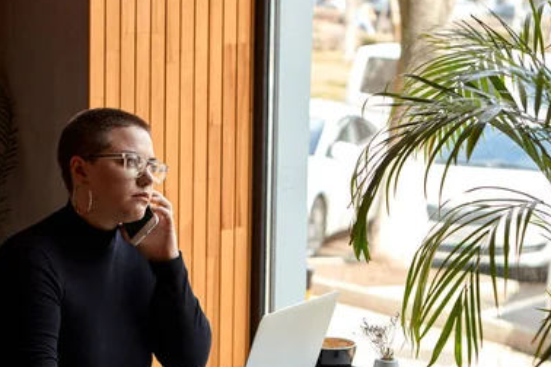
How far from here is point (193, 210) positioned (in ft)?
12.2

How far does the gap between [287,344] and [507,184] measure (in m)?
0.88

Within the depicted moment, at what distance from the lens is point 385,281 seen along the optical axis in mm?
3502

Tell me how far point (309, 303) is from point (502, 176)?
2.62 feet

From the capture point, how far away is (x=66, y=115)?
3.61 metres

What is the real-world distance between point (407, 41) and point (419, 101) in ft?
2.91

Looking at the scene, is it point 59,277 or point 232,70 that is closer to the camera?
point 59,277

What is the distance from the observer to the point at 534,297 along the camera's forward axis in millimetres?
3128

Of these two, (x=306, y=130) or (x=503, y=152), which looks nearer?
(x=503, y=152)

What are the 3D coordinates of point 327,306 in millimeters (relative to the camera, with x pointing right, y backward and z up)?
(119, -2729, -284)

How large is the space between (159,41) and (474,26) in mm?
965

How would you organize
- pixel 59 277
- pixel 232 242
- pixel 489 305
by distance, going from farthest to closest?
1. pixel 232 242
2. pixel 489 305
3. pixel 59 277

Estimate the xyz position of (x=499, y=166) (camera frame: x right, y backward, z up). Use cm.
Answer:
(60, -315, 4)

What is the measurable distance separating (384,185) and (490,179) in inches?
11.8

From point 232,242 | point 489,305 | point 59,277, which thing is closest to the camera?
point 59,277

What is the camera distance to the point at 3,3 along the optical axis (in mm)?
3912

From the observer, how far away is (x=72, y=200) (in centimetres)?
281

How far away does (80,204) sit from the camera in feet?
9.15

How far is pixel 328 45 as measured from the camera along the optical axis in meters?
3.69

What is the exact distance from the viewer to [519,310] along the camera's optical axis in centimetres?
315

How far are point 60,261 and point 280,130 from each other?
127cm

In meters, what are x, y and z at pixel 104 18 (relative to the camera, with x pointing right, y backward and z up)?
(-0.49, -3.47, 0.48)

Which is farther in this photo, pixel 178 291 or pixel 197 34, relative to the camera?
pixel 197 34
